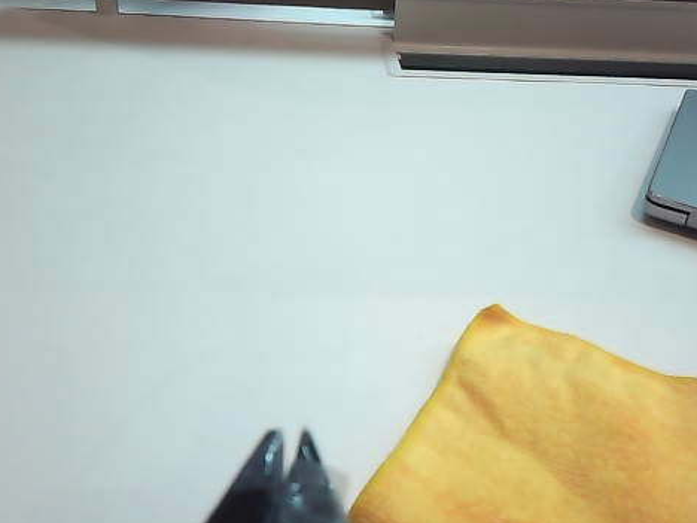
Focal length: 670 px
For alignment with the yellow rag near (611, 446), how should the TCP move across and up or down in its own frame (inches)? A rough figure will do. right 4 / down 5
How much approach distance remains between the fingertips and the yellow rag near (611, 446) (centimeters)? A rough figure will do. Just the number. 12
